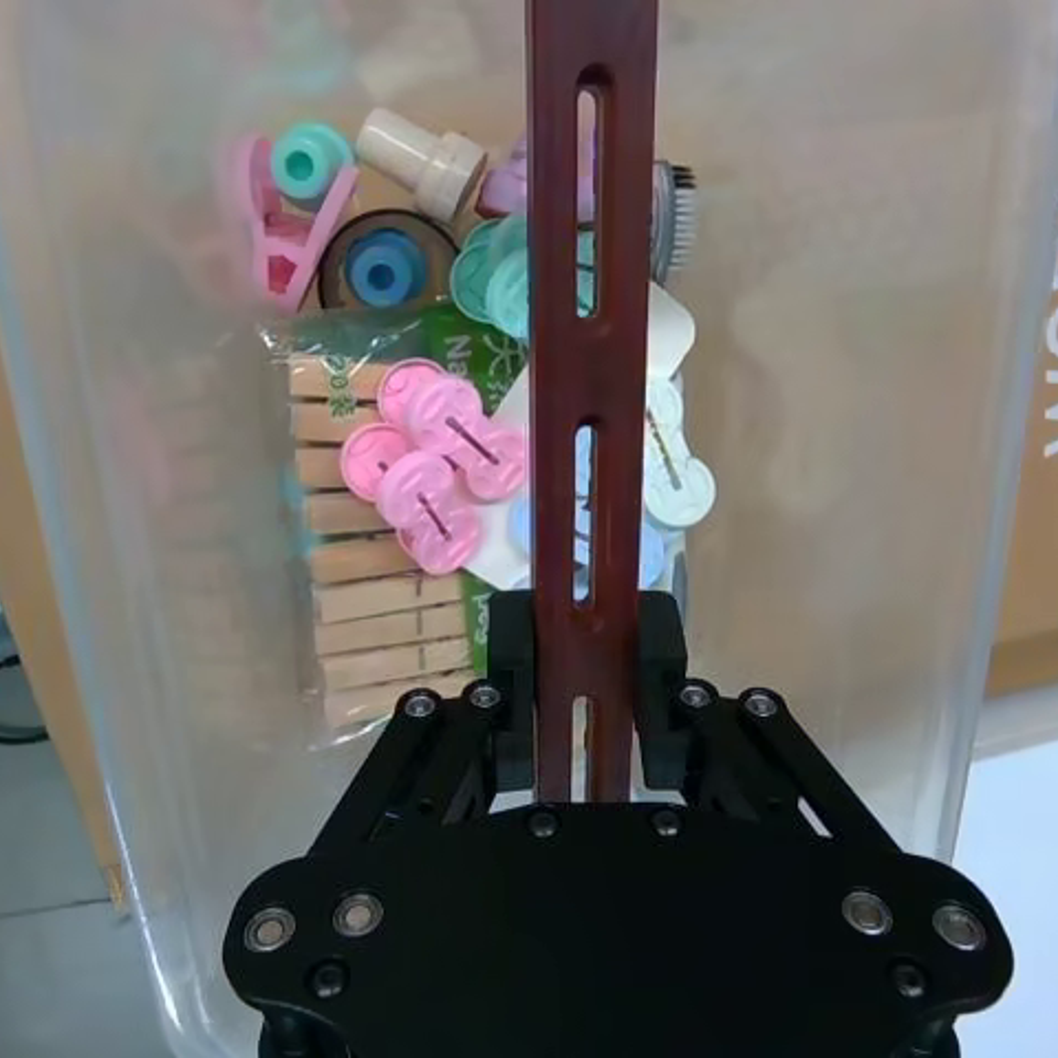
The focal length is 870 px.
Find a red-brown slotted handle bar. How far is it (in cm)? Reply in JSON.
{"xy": [587, 45], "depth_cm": 13.7}
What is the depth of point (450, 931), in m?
0.107
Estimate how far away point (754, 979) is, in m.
0.100
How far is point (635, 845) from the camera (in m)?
0.118
